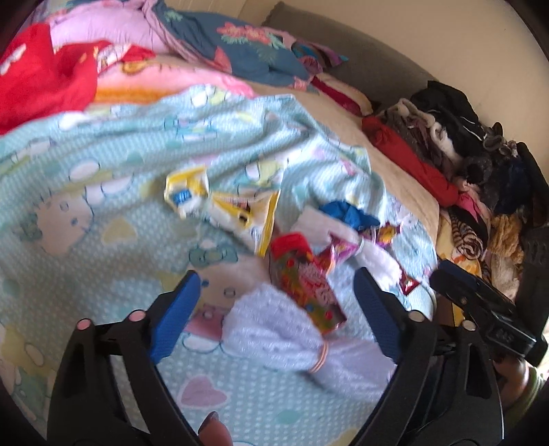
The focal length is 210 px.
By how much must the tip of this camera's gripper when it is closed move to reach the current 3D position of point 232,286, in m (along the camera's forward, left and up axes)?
(0.032, 0.034, -0.020)

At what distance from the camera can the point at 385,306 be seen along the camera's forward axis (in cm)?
7.6

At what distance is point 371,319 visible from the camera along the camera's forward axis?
0.276ft

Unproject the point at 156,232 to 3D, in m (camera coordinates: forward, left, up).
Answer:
(0.159, 0.100, -0.012)

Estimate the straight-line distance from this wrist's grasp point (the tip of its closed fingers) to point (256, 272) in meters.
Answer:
0.054

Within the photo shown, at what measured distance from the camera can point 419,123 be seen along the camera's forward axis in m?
0.714

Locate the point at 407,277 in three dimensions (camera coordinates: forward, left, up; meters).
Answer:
(0.240, -0.183, -0.080)

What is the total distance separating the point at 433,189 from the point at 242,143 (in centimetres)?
82.8

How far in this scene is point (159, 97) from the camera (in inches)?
10.12

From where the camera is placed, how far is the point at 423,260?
1.016 ft

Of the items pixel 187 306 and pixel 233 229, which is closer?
pixel 187 306

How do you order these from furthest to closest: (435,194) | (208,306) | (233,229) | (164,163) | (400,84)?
1. (400,84)
2. (435,194)
3. (164,163)
4. (233,229)
5. (208,306)

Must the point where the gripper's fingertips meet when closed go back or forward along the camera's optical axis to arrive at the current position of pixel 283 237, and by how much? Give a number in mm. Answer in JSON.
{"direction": "forward", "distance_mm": 58}

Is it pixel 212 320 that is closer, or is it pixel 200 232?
pixel 212 320

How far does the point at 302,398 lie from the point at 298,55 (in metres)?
1.651

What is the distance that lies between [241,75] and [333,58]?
1035 millimetres

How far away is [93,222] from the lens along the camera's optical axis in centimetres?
13.0

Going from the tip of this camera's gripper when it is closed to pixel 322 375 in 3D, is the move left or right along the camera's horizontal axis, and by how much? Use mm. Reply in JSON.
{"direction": "right", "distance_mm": 34}

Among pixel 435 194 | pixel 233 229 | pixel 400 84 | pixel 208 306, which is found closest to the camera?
pixel 208 306

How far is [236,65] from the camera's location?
57.9cm

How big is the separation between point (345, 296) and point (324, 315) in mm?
71

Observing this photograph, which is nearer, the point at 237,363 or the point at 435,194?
the point at 237,363

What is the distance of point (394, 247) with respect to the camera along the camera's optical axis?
304mm

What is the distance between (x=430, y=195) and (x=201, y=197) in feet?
2.889

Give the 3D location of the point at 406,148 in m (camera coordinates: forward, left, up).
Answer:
(0.690, -0.528, 0.279)

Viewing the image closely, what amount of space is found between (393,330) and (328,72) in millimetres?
1718

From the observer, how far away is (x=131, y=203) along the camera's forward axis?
0.159 metres
